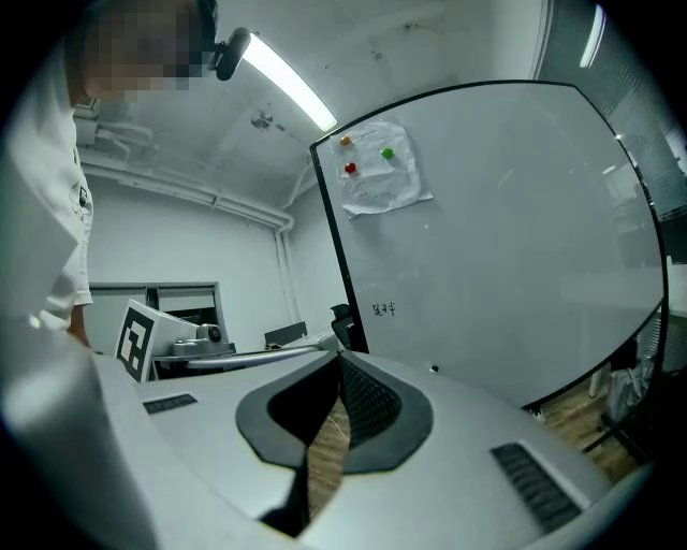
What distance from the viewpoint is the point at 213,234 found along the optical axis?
6.229 feet

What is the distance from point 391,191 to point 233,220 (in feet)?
8.832

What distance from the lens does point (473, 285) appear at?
0.900ft

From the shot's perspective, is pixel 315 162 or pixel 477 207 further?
pixel 315 162

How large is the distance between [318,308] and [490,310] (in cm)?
258.3

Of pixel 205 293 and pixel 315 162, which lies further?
pixel 205 293

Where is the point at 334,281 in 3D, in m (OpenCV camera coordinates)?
(-0.134, 0.176, 2.583)

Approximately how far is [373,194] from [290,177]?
3.061m

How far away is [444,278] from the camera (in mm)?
300

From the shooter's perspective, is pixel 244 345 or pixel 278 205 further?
pixel 278 205

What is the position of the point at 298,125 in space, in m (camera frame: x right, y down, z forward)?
(-0.613, -2.046, 1.779)

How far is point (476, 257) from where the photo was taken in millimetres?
274

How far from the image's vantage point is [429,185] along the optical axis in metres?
0.314

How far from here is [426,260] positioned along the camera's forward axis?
31.7 centimetres

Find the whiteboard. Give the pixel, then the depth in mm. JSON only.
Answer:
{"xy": [493, 248], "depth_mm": 259}

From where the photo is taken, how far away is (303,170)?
248.9cm

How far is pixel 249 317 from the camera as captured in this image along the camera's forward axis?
2.017 metres

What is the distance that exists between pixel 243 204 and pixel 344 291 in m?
2.018
